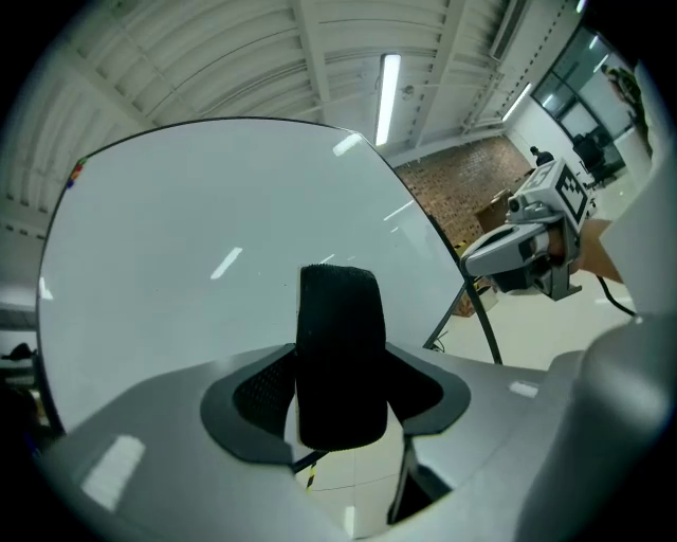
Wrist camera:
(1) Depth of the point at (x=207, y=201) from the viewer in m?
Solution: 0.253 m
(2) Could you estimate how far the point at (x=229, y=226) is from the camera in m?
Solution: 0.255 m
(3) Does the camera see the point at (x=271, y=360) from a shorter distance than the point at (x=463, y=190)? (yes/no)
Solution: yes
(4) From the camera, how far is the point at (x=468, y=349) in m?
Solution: 1.353 m
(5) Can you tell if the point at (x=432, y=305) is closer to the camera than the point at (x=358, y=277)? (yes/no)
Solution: no
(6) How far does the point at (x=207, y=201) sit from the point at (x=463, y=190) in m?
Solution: 3.510 m
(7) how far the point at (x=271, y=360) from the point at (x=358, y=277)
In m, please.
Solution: 0.078 m
